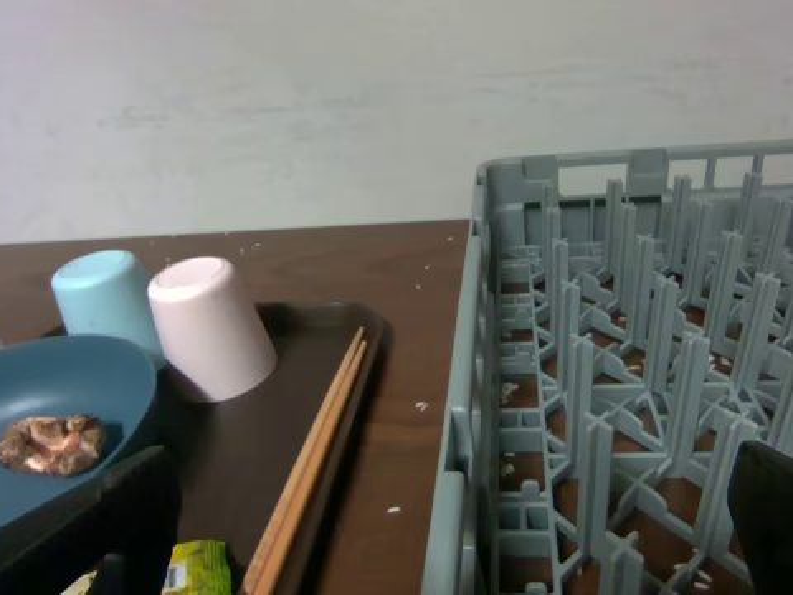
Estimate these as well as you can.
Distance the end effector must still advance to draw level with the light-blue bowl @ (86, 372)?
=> ~23.8 cm
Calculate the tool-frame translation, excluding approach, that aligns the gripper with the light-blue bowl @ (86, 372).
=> left 25.8 cm / down 13.0 cm
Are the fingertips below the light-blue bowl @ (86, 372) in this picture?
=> yes
